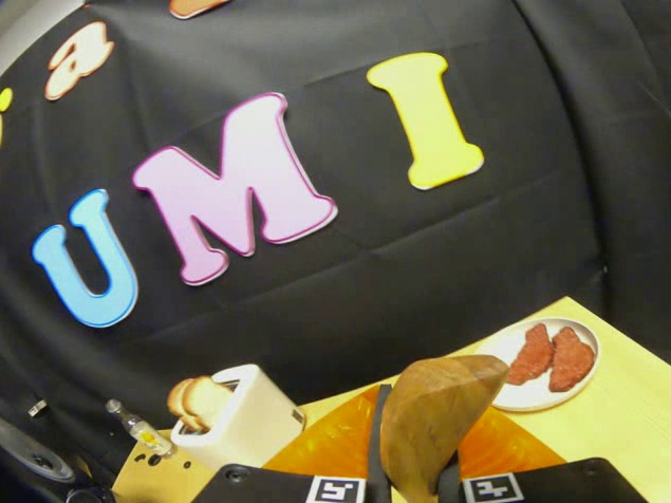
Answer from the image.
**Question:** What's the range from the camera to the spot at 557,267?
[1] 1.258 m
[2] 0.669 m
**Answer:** [2] 0.669 m

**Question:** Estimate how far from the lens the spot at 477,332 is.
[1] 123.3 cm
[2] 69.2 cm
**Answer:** [2] 69.2 cm

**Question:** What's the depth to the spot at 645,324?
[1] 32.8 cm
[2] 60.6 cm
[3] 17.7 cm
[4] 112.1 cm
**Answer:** [2] 60.6 cm

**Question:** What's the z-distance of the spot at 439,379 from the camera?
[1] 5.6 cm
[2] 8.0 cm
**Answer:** [2] 8.0 cm

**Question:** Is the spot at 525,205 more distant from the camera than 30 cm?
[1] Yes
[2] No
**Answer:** [1] Yes

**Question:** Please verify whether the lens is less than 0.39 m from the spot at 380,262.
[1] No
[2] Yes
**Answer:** [1] No

